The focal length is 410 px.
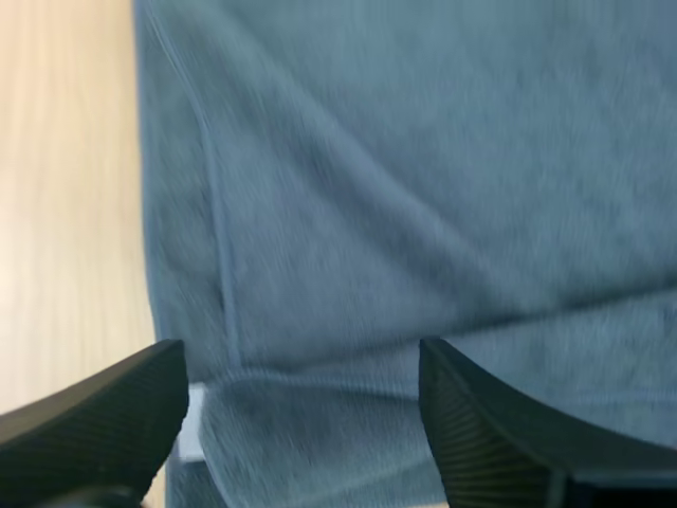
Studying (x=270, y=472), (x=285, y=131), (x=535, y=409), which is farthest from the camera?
(x=285, y=131)

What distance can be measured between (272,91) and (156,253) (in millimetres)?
104

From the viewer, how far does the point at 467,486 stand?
0.261 ft

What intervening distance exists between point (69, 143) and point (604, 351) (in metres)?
0.302

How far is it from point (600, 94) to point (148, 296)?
0.906 feet

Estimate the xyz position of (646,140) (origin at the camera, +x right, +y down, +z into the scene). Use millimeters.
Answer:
(180, -64, 243)

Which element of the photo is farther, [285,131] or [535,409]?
[285,131]

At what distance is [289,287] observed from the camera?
20.9cm

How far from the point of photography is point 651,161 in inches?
9.48

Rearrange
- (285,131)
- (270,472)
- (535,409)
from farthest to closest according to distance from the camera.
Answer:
(285,131) → (270,472) → (535,409)

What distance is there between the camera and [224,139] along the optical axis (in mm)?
215

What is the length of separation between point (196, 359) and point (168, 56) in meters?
0.159

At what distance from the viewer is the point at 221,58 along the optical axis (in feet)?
0.722

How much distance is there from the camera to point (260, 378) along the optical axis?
200 millimetres

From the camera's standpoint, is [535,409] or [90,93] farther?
[90,93]

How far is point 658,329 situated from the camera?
225 millimetres

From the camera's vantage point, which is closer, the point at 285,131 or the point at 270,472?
the point at 270,472

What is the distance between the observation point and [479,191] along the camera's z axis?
0.225 metres

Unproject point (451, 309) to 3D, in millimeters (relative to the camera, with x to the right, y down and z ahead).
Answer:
(56, 32, 216)

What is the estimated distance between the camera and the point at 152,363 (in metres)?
0.108

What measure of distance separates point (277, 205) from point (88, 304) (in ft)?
0.339

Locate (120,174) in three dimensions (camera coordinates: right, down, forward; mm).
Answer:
(-114, -38, 209)

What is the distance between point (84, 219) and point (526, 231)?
23.0 centimetres
